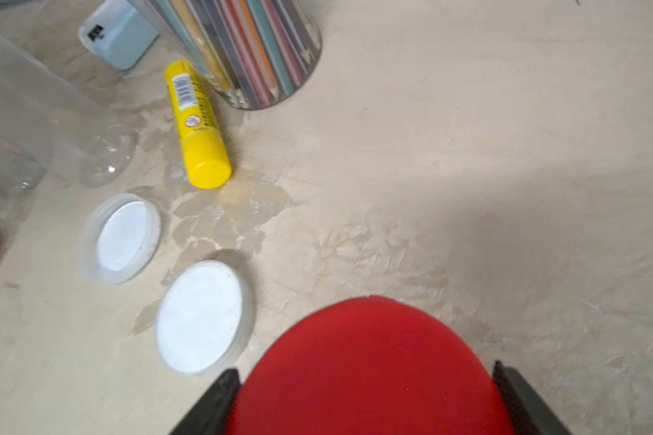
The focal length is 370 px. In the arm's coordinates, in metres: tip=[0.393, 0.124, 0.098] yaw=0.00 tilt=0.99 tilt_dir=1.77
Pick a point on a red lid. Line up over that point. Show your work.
Red lid: pixel (367, 419)
Spot straight below the gripper: (371, 396)
Error right in the picture: about 0.005 m
Error up in the picture: about -0.004 m
Picture right, in the arm's axes = (cos(yaw), sin(yaw)) = (cos(0.00), sin(0.00)) = (1.000, 0.000)
Picture up, in the arm's axes = (-sin(yaw), cos(yaw)) = (0.000, 1.000)
Move = error right * picture right + error up * picture up = 0.005 * (1.000, 0.000) + (-0.004) * (0.000, 1.000) = (0.005, -0.004) m
New position = tip + move = (0.393, 0.124) + (0.005, -0.004) = (0.398, 0.120) m
Length of the move = sqrt(0.005^2 + (-0.004)^2) = 0.006 m
Lined up to begin with (within 0.02 m)? 0.006 < 0.02, so yes
